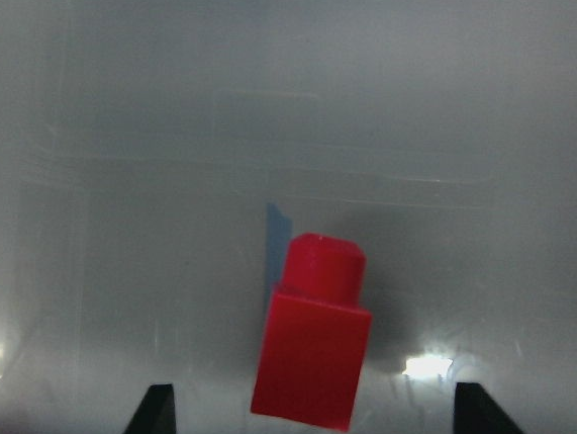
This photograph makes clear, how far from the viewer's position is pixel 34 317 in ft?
0.569

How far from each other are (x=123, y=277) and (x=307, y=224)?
0.072 meters

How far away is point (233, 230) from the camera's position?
0.579ft

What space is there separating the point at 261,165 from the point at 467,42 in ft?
0.301

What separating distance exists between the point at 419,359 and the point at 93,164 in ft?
0.472

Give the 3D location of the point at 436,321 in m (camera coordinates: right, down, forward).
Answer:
(0.056, 0.040, 0.179)

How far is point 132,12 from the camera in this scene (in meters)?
0.175

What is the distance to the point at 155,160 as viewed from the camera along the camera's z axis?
6.90 inches

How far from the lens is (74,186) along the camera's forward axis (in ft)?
0.572

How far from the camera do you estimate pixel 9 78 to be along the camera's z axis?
17.4 cm

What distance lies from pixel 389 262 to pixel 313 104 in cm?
6.7

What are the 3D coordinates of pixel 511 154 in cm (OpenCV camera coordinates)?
(8.6, -2.4, 18.0)

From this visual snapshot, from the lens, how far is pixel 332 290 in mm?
146

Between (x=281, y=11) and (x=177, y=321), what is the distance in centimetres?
12.3

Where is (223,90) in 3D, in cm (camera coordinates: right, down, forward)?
(-2.4, -4.8, 17.6)

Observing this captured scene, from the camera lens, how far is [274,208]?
0.581ft

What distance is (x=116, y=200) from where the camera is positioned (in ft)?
0.573

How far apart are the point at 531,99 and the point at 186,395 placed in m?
0.173
